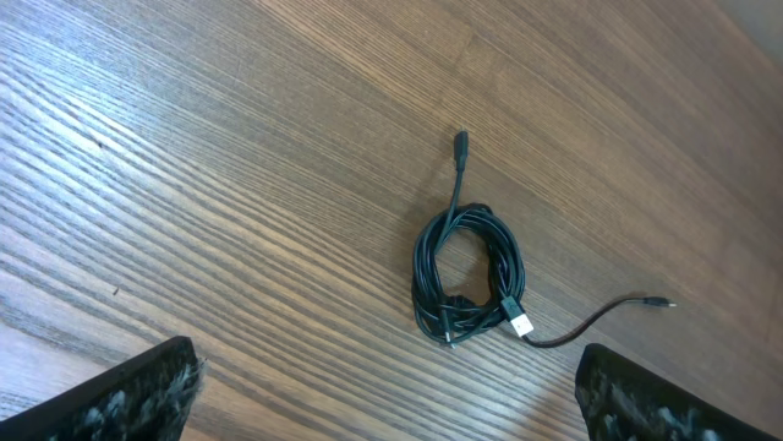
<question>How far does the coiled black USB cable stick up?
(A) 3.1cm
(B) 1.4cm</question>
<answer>(A) 3.1cm</answer>
